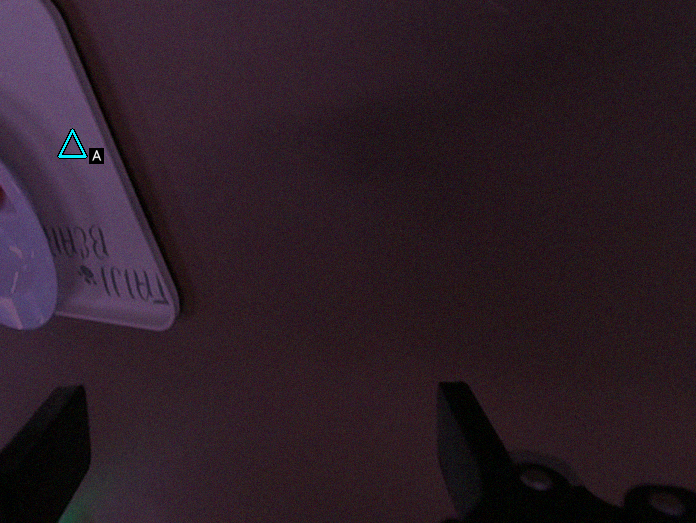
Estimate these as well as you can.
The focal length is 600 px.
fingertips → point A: 0.31 m
